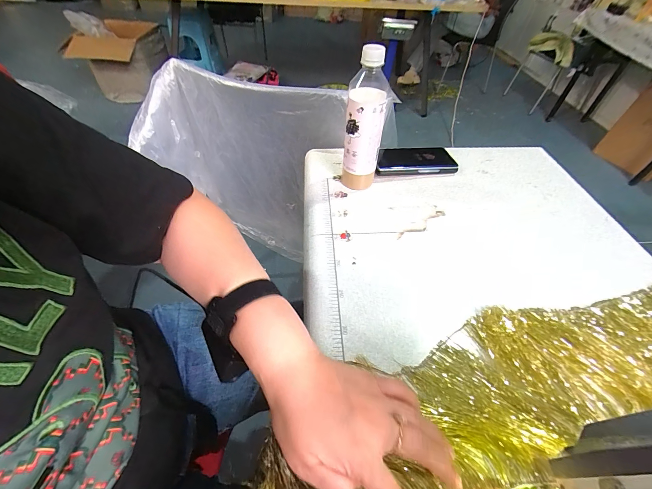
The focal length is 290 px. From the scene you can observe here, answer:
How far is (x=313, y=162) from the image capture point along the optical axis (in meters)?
0.598

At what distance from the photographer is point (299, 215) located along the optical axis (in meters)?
0.839

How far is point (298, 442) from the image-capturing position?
0.204 m

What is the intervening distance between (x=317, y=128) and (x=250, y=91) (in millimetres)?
149

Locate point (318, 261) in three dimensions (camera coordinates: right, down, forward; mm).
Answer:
(-11, 25, 418)

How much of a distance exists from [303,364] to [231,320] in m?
0.078

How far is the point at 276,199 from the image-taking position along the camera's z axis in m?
0.817

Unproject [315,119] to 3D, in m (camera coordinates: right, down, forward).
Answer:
(-0.023, -0.258, 0.588)

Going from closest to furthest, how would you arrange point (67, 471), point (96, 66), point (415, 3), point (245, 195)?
point (67, 471)
point (245, 195)
point (415, 3)
point (96, 66)

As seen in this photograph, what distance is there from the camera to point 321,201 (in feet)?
1.653

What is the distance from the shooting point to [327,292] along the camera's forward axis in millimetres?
381

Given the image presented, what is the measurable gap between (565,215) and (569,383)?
0.312 meters

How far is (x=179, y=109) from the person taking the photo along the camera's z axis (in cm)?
66.6

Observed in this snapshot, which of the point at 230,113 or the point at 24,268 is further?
the point at 230,113

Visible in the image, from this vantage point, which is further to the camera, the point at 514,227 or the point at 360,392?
the point at 514,227

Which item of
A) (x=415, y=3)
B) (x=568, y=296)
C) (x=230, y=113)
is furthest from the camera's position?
(x=415, y=3)

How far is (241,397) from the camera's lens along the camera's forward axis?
1.443 feet

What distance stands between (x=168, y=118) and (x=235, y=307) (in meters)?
0.591

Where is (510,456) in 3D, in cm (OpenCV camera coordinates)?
(17.2, 19.8, 26.7)

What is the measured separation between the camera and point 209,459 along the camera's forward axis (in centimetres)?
48.0

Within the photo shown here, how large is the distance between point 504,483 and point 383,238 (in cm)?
30.3

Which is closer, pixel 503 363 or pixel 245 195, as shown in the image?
pixel 503 363

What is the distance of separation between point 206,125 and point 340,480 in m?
0.714
